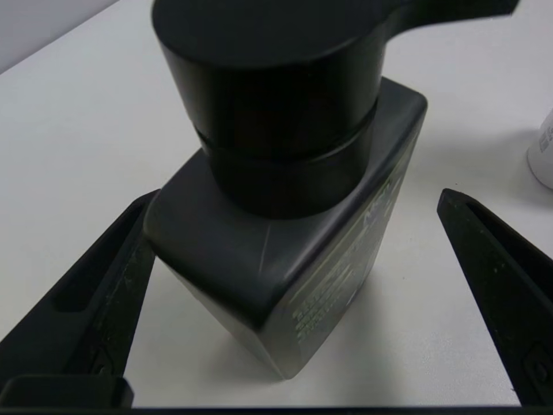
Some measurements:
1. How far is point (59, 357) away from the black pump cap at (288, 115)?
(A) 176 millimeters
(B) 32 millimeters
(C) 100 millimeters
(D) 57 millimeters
(D)
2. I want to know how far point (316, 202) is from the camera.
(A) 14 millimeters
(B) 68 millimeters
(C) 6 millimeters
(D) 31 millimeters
(B)
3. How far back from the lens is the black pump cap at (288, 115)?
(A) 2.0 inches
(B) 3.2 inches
(A)
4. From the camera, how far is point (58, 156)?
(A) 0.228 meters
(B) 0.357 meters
(A)
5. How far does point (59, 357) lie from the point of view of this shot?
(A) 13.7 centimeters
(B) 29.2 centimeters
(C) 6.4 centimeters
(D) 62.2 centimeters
(C)
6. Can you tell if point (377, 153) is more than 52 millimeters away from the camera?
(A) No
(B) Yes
(B)
